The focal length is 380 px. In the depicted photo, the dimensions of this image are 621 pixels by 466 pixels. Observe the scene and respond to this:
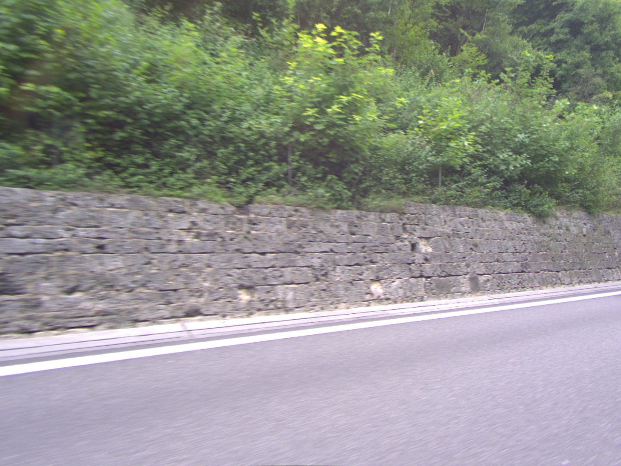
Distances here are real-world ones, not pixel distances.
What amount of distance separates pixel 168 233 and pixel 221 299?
1.38 metres

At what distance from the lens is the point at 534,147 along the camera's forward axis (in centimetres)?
1244

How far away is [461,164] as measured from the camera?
1125cm

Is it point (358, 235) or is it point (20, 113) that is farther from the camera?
point (358, 235)

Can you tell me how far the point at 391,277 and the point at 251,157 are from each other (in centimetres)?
400

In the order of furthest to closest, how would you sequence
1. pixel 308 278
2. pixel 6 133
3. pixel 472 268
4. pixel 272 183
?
pixel 472 268 → pixel 272 183 → pixel 308 278 → pixel 6 133

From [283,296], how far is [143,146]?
3.60 metres

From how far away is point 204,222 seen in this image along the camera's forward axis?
663cm

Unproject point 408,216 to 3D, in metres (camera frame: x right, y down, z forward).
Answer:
(2.40, -0.38, 9.52)

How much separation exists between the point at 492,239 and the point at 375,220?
4.46m

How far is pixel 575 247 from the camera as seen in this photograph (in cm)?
1398

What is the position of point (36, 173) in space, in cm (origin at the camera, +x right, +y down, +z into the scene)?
(-416, -88, 569)

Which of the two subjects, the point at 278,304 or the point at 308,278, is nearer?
the point at 278,304

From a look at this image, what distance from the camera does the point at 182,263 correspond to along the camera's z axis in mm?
6280

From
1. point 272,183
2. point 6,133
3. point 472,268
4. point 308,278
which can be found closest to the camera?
point 6,133

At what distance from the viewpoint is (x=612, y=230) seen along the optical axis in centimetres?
1607

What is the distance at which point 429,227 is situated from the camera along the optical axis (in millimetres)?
9884

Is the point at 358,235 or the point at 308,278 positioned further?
the point at 358,235

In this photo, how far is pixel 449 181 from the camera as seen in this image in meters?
11.2

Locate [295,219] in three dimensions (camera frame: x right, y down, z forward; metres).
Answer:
(-0.31, -0.25, 7.72)

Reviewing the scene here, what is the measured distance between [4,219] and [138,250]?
1.75 meters

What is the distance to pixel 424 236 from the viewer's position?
9.73 m

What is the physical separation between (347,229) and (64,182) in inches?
210
